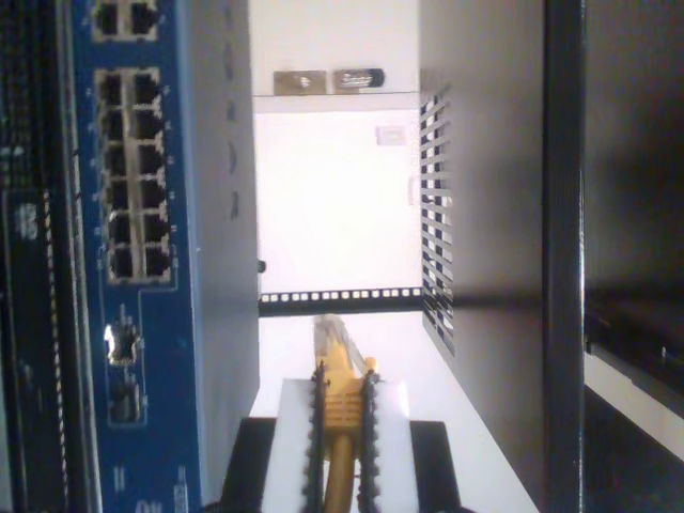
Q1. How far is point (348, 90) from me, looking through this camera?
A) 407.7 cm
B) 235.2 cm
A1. B)

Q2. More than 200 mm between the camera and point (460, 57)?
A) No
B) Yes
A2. B)

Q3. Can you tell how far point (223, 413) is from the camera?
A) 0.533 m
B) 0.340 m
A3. B)

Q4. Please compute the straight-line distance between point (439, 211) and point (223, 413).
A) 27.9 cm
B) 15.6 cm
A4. A)

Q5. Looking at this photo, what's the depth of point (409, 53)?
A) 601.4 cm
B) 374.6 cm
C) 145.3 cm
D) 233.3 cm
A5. D)

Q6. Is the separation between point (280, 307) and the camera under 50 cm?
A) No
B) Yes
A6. A)

